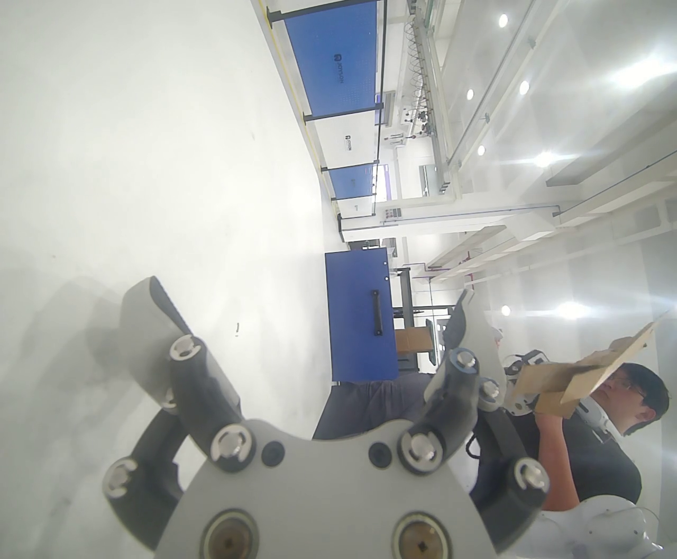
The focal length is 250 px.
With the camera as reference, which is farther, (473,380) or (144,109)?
(144,109)

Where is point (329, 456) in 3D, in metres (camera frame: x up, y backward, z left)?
(-0.042, -0.059, 0.000)

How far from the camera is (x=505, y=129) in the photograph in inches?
188.31

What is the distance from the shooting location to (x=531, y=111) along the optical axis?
415.9cm

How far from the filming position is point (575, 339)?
4424mm

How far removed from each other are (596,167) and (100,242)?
645.9cm

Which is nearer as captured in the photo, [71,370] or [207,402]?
[207,402]

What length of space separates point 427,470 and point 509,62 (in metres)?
5.69

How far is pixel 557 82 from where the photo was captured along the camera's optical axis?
3.56 metres

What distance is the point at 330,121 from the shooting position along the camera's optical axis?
11.839 feet

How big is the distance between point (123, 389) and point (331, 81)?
3780 mm

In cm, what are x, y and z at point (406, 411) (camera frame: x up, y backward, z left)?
(-48.4, -91.7, -28.5)

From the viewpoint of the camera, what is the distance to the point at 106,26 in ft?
0.34

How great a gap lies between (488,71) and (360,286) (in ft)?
18.55

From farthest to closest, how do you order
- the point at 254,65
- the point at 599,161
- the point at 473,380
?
the point at 599,161
the point at 254,65
the point at 473,380

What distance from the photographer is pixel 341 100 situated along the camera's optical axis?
3270mm

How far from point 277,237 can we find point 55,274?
0.26m

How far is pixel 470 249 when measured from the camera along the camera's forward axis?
6988 mm

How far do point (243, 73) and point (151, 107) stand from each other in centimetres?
17.7

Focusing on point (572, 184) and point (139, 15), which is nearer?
point (139, 15)

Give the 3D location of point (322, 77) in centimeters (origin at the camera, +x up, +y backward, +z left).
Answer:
(241.0, -294.1, 7.3)

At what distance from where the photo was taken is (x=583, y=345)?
4.27m

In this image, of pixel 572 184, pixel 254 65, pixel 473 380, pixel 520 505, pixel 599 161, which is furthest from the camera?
pixel 572 184
